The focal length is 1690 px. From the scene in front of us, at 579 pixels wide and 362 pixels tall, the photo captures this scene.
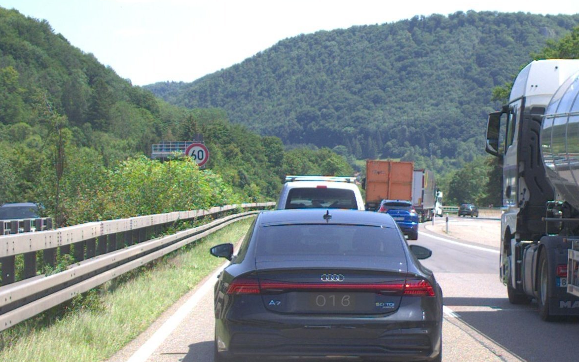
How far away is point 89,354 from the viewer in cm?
1443

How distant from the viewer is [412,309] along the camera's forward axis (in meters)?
12.9

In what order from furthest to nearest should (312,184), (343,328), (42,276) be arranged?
(312,184), (42,276), (343,328)

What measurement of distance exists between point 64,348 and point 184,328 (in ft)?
15.3

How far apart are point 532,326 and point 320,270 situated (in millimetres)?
7404

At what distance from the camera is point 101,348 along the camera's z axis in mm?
15237

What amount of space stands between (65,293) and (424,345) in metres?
4.61

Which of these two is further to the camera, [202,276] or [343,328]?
[202,276]

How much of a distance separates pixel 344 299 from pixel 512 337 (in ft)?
19.1

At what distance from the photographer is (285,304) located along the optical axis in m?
12.9

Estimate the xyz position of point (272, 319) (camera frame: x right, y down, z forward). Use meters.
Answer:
(-0.13, 1.05, 12.83)

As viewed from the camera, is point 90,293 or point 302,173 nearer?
point 90,293

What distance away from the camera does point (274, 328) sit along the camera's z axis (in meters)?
12.7

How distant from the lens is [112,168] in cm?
3463

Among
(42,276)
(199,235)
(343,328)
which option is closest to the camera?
(343,328)

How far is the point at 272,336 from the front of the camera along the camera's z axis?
42.2ft

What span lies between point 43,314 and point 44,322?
184 centimetres

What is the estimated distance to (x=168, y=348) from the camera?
16402mm

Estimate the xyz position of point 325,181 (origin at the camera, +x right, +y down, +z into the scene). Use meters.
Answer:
(0.60, 0.00, 27.72)

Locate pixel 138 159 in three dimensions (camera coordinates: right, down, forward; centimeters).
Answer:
(-373, -55, 4193)

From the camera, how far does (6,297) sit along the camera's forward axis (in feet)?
46.6

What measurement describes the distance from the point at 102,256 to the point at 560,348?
684 cm

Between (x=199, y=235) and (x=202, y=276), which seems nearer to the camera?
(x=202, y=276)
